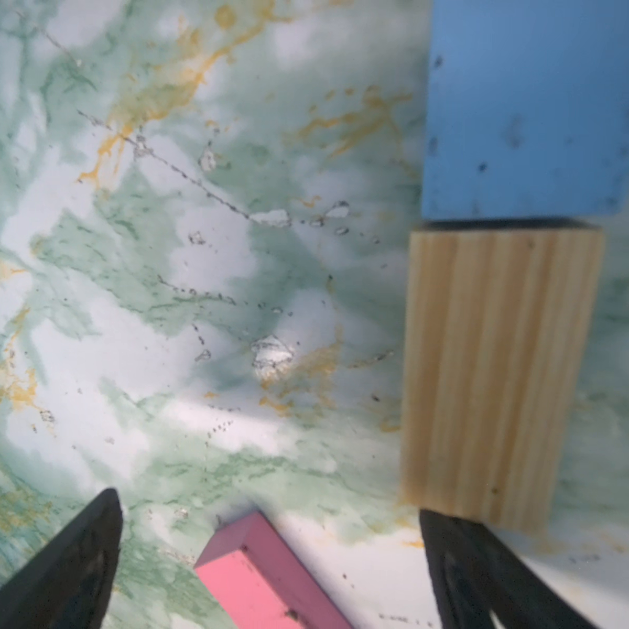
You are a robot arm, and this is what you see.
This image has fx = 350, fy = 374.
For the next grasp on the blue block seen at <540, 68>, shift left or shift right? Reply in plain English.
With respect to the fingers, the blue block seen at <540, 68> is located on the right.

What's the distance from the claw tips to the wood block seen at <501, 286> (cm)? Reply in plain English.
The straight-line distance between the gripper tips and the wood block seen at <501, 286> is 7.6cm.

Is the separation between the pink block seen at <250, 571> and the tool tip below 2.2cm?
no

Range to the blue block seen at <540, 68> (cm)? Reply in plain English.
The blue block seen at <540, 68> lies at roughly 5.2cm from the camera.

